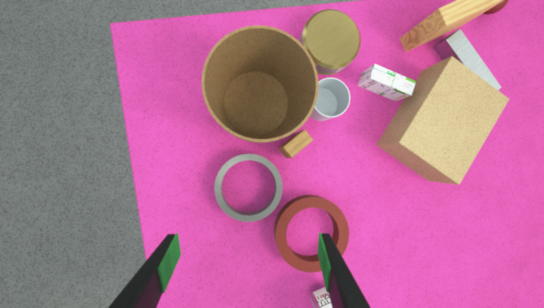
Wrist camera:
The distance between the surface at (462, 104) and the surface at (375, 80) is 119 mm.
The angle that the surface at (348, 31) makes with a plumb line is 90°.
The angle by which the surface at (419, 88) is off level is 90°.
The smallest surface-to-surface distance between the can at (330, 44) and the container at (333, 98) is 18 mm.
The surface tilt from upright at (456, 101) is 90°.
